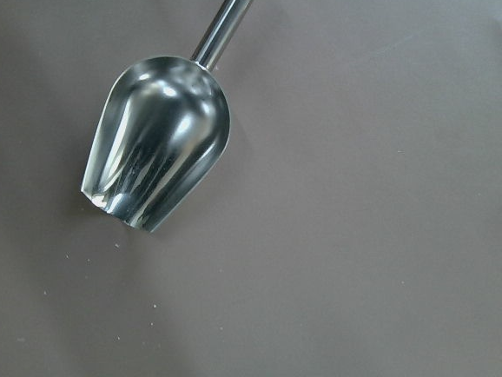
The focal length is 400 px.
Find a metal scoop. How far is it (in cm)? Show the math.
Position in the image: (163, 129)
Opposite edges: (129, 68), (225, 100)
Span in the image = √((225 - 129)² + (100 - 68)²) = 101 px
Physical span ≈ 7.6 cm
Depth = focal length × physical span / span in the image = 400 × 7.6 / 101 = 30.1 cm
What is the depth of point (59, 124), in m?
0.34
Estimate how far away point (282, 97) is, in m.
0.35
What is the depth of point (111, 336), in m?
0.35
